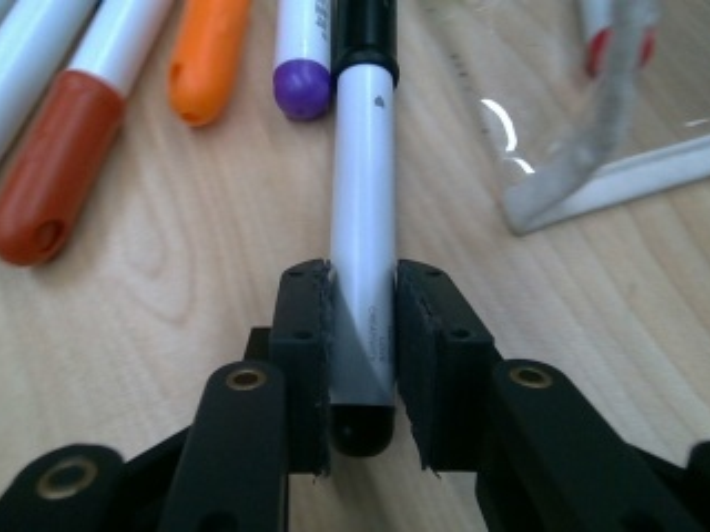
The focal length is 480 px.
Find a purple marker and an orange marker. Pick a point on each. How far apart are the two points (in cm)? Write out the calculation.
Purple marker: at (302, 83), depth ≈ 12.4 cm
Orange marker: at (209, 58), depth ≈ 12.3 cm
Difference in the image plane ≈ 2.4 cm
Depth difference = 12.4 − 12.3 = 0.1 cm
Distance = √(difference in the image plane² + depth difference²) = √(2.4² + 0.1²) = 2.4 cm
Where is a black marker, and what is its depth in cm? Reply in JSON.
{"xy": [362, 222], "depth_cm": 9.3}
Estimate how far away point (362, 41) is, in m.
0.127
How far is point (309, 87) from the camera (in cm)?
12.4
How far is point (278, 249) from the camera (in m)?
0.121
